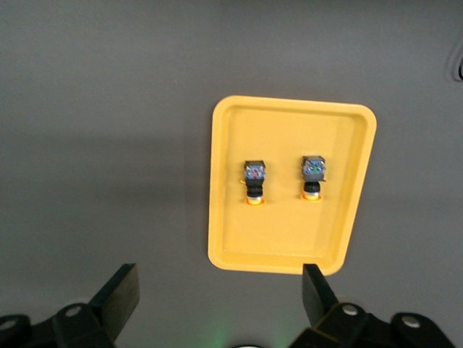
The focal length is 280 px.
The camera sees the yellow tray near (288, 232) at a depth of 55.3 centimeters.
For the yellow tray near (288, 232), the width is 26.4 centimeters.
